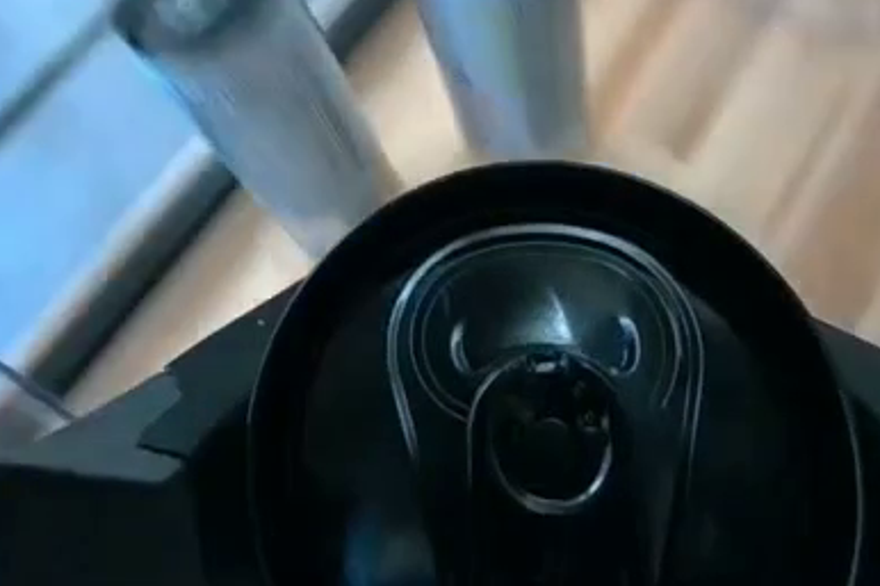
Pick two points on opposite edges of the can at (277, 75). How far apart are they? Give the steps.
Real span ≈ 4.9 cm
Edge pixels: (205, 133), (325, 38)
Apparent span = √((325 - 205)² + (133 - 38)²) = 153 px
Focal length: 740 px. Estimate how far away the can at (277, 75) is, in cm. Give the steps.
Depth = focal length · real span / apparent span = 740 · 4.9 / 153 = 23.7 cm
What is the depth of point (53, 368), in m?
0.332
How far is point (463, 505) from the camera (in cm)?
6.8
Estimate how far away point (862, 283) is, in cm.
29.4
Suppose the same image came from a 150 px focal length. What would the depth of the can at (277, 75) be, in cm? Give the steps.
Depth = focal length · real span / apparent span = 150 · 4.9 / 153 = 4.8 cm
